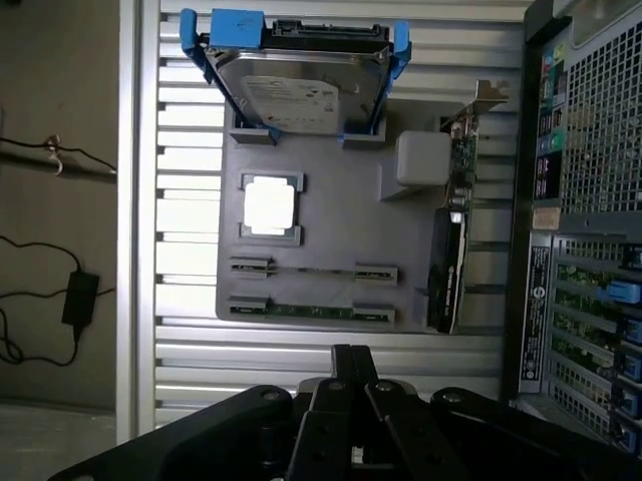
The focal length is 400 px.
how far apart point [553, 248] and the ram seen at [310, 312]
21.7 centimetres
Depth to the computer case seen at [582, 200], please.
27.1 centimetres
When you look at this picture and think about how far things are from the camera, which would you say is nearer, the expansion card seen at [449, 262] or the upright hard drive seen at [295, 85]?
the upright hard drive
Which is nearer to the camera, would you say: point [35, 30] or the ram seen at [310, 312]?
the ram seen at [310, 312]
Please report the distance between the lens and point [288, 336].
36.5 centimetres
